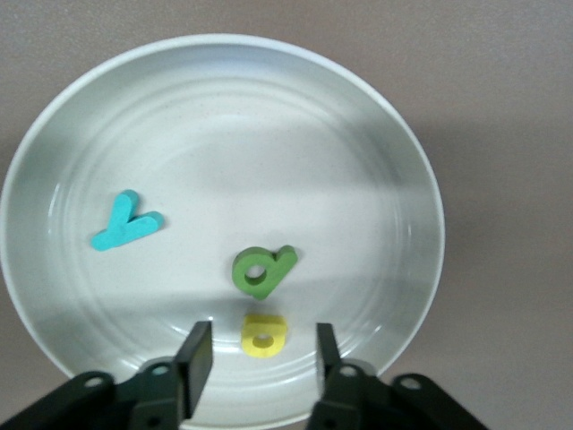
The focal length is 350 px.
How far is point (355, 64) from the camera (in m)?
0.159
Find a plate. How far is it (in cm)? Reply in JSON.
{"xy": [245, 138], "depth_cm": 15.9}
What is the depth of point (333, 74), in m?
0.135
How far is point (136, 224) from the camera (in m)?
0.164
